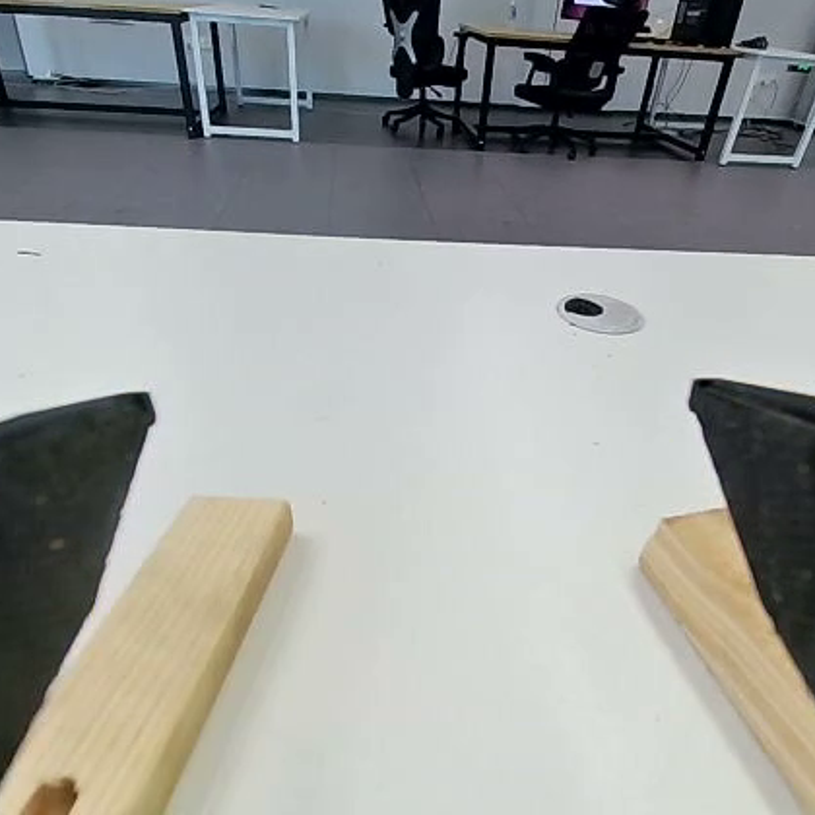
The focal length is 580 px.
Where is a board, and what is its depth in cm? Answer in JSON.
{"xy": [115, 728], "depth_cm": 15.7}
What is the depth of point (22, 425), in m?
0.068
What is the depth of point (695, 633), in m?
0.204
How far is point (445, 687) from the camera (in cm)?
18.7
